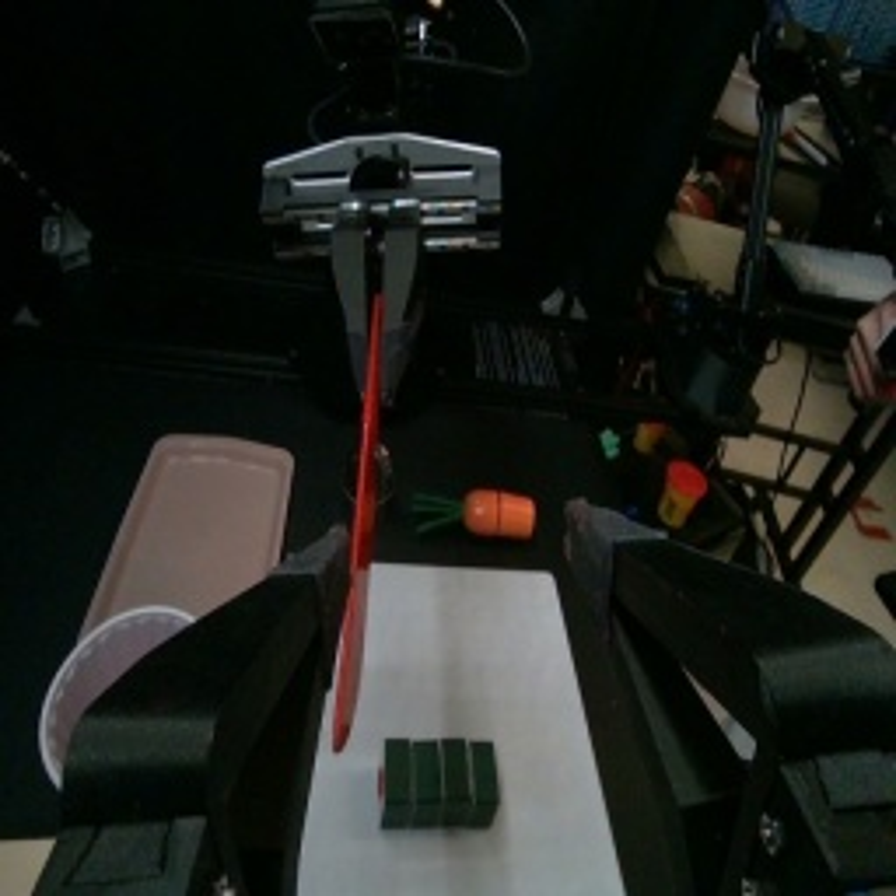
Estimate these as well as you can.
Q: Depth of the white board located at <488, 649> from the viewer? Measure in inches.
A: 20.3 inches
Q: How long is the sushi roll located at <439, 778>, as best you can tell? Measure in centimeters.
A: 8.3 centimeters
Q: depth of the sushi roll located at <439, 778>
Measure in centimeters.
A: 40.0 centimeters
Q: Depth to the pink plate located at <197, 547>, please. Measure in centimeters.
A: 50.9 centimeters
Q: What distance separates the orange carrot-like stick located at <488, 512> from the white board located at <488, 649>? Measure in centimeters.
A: 10.7 centimeters
